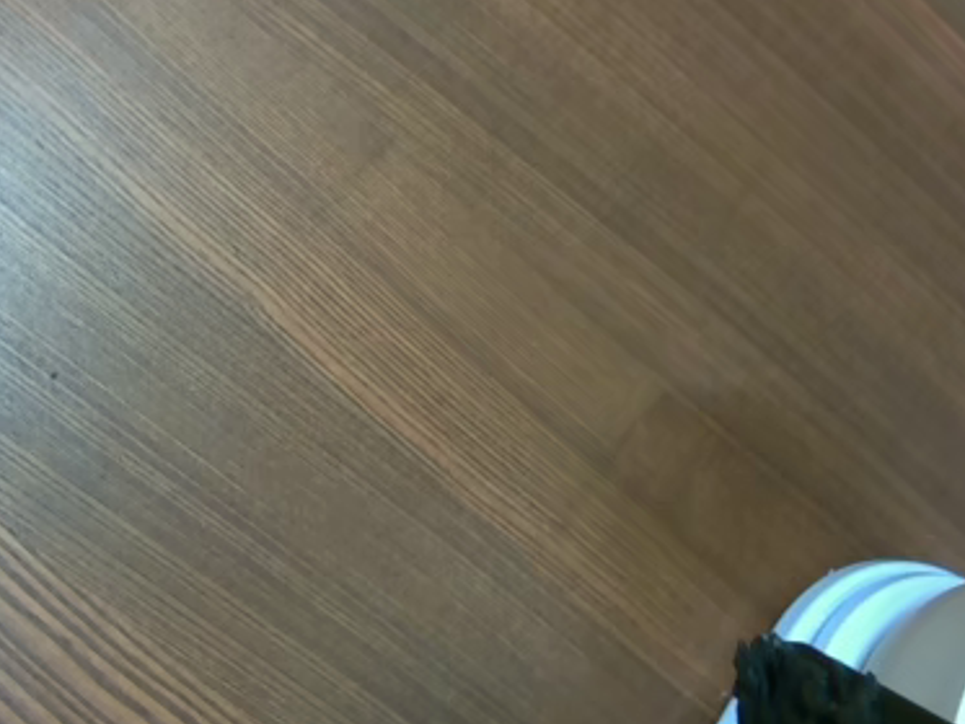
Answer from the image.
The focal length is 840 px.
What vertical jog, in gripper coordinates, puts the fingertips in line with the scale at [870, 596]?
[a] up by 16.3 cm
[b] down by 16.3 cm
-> [b] down by 16.3 cm
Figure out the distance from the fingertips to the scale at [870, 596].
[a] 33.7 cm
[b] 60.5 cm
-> [a] 33.7 cm
